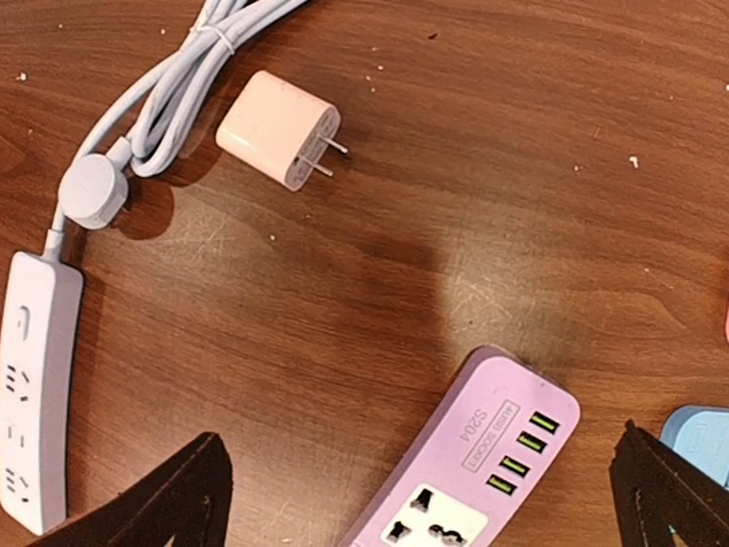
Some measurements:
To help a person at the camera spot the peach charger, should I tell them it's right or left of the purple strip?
left

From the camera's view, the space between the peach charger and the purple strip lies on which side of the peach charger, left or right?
right

